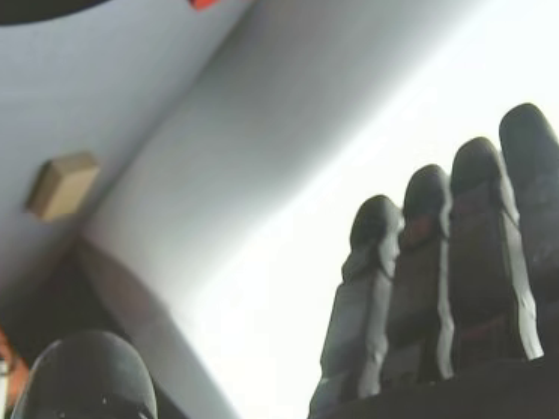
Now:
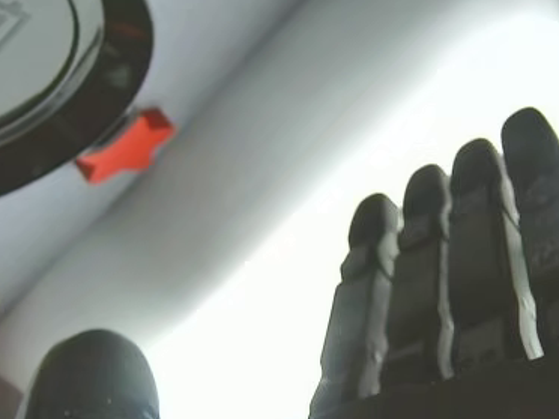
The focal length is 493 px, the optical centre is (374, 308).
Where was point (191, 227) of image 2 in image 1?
[303, 79]
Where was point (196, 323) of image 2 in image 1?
[305, 198]
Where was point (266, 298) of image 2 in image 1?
[386, 167]
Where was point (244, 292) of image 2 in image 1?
[360, 160]
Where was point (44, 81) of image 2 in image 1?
out of view
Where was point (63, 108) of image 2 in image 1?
out of view
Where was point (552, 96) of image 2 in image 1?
out of view
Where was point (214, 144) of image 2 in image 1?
out of view
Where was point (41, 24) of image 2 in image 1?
out of view
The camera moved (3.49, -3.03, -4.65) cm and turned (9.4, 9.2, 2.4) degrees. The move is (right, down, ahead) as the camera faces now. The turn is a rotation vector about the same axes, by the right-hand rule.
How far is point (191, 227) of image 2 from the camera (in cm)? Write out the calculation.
Match in image 1: (303, 79)
Lens distortion: small
Without the rotation = (303, 79) rotated by (-9.4, -9.2, -2.4) degrees = (218, 169)
Parallax in y = 169 - 227 = -58 px
Pixels from centre = 169 - 308 = -139 px
Depth = (focal length * move down - pixels from centre * move ahead) / parallax = (493 * (-3.03) - (-139) * (-4.65)) / (-58) = (-1493.79 - 646.35) / (-58) = -2140.14 / (-58) = 36.9 cm
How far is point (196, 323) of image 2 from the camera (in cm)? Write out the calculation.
Match in image 1: (305, 198)
Lens distortion: small
Without the rotation = (305, 198) rotated by (-9.4, -9.2, -2.4) degrees = (221, 283)
Parallax in y = 283 - 323 = -40 px
Pixels from centre = 283 - 308 = -25 px
Depth = (focal length * move down - pixels from centre * move ahead) / parallax = (493 * (-3.03) - (-25) * (-4.65)) / (-40) = (-1493.79 - 116.25) / (-40) = -1610.04 / (-40) = 40.3 cm
